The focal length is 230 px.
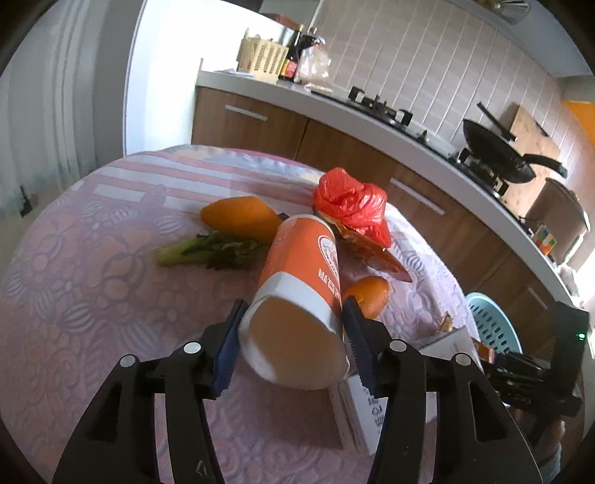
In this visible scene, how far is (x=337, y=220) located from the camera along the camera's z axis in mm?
246

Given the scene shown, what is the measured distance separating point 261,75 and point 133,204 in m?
0.711

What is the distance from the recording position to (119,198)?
186mm

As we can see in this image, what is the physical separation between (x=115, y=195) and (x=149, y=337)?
0.166 metres

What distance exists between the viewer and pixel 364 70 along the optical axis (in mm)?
765

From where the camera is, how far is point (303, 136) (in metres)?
0.499

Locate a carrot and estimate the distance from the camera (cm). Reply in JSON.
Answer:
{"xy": [242, 216], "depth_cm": 19.0}

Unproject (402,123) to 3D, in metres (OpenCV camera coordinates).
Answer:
(0.345, -0.406, 0.617)

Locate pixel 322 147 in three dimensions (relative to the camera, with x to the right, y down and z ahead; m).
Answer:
(0.056, -0.229, 0.495)

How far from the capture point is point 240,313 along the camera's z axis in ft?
0.335

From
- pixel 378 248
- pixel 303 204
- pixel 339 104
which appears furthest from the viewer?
pixel 339 104

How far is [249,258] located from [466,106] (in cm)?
106.4

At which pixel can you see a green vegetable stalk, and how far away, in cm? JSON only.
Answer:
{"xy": [208, 251], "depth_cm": 17.2}

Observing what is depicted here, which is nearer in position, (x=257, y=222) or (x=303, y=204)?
(x=257, y=222)

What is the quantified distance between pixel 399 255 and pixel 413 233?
79mm

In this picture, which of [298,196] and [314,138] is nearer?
[298,196]

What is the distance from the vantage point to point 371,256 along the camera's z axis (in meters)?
0.228

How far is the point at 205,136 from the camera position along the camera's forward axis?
0.629 metres

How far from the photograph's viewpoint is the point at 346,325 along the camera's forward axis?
0.338 feet
